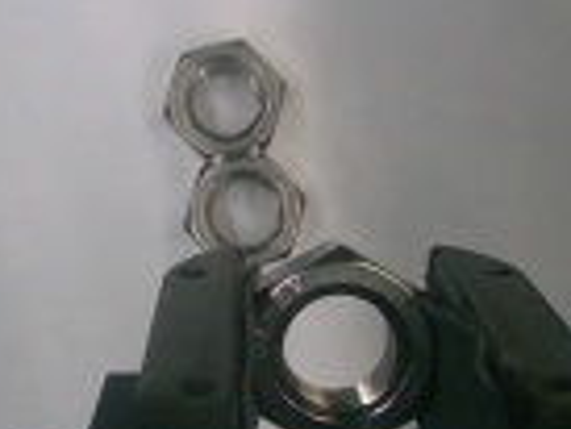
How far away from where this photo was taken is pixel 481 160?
0.592 ft

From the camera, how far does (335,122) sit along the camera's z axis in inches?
7.06

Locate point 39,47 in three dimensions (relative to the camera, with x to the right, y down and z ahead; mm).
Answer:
(-48, -32, 176)

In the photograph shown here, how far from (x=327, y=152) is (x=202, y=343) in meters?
0.10

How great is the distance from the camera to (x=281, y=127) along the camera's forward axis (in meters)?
0.18

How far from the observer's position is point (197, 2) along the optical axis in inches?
7.02

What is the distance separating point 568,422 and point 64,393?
124mm

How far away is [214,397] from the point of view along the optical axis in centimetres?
7.5

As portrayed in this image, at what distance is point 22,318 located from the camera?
0.17m

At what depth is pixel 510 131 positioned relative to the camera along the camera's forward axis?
0.18 metres

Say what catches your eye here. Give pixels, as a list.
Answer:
- large steel hex nut (335, 368)

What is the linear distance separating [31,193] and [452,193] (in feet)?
0.27

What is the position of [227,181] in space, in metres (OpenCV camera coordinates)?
(-0.011, -0.006, 0.170)

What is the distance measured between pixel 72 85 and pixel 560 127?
96mm

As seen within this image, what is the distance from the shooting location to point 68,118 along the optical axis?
0.18 metres
